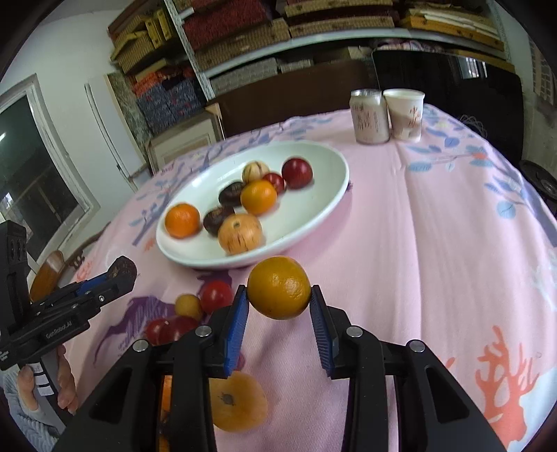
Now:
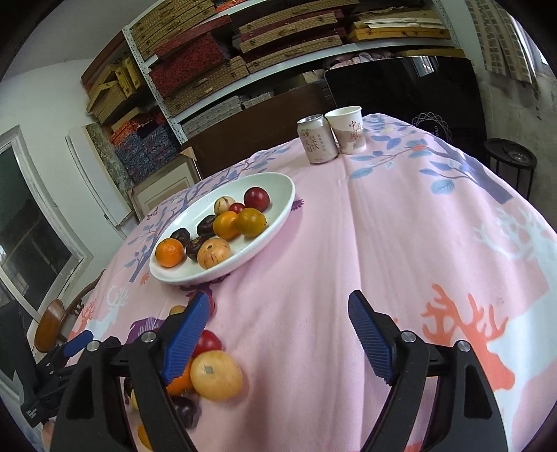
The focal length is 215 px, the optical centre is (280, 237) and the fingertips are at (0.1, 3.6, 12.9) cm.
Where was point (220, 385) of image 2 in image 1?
[239, 417]
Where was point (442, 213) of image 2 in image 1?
[506, 241]
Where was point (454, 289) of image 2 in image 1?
[510, 335]
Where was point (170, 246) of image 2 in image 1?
[184, 213]
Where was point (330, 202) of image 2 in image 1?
[384, 193]
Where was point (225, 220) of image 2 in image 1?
[258, 191]
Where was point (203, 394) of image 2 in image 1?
[216, 423]
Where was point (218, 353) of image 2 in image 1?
[241, 377]
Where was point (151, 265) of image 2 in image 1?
[158, 232]
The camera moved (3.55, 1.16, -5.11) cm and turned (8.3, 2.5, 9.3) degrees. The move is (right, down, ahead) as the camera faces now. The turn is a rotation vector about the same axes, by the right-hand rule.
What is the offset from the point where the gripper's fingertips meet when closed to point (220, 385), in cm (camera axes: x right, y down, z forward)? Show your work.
In image 1: (239, 417)
Lens distortion: too large to triangulate
Depth: about 12.1 cm
Right of the camera: about -4.2 cm
Down from the camera: about 10.5 cm
Offset = (right, down, depth) - fingertips = (-4.2, 10.5, 12.1) - (0.1, 3.6, 12.9) = (-4.3, 6.9, -0.8) cm
Between the fingers? no
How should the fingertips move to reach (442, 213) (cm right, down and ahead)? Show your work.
In image 1: (506, 241)
Lens distortion: too large to triangulate
Depth: about 17.2 cm
Right of the camera: about 16.5 cm
Down from the camera: about -2.4 cm
Offset = (right, down, depth) - fingertips = (16.5, -2.4, 17.2) - (0.1, 3.6, 12.9) = (16.4, -6.0, 4.3) cm
Between the fingers? no
